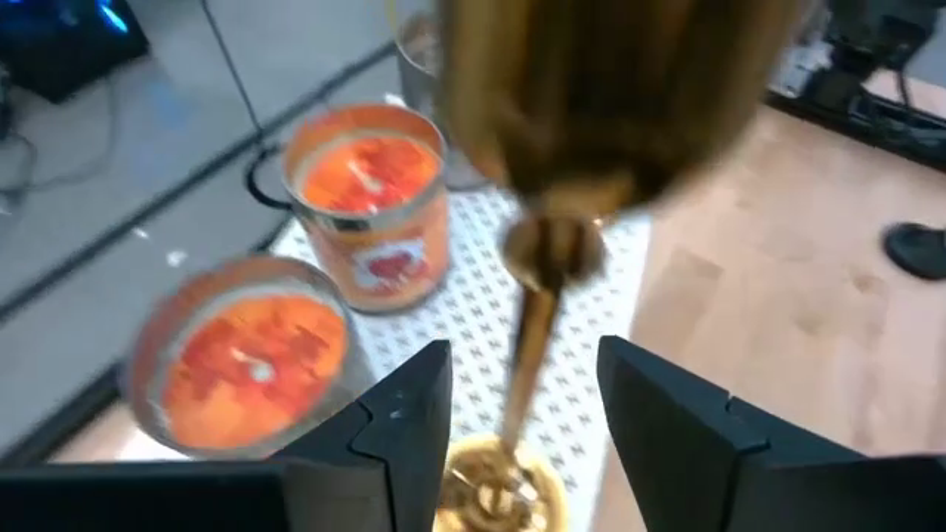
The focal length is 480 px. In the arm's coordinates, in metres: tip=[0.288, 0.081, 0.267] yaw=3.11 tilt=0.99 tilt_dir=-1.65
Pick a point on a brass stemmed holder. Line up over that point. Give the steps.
Brass stemmed holder: pixel (500, 489)
Going straight down, the gripper lands at: (521, 353)
Error right in the picture ≈ 0.008 m (measured in the arm's xy plane; from this camera angle, the point appears left of the landing spot)
Error up in the picture ≈ -0.003 m
Picture right, in the arm's axes = (cos(yaw), sin(yaw)) = (cos(3.11), sin(3.11)) = (-1.000, 0.032)
Picture up, in the arm's axes = (-sin(yaw), cos(yaw)) = (-0.032, -1.000)
Move = error right × picture right + error up × picture up = 0.008 × (-1.000, 0.032) + (-0.003) × (-0.032, -1.000) = (-0.008, 0.003) m
Target = tip + move = (0.288, 0.081) + (-0.008, 0.003) = (0.280, 0.084) m
Distance to move = √((-0.008)² + 0.003²) = 0.009 m
Already lined up (within 0.02 m)? 0.009 < 0.02, so yes
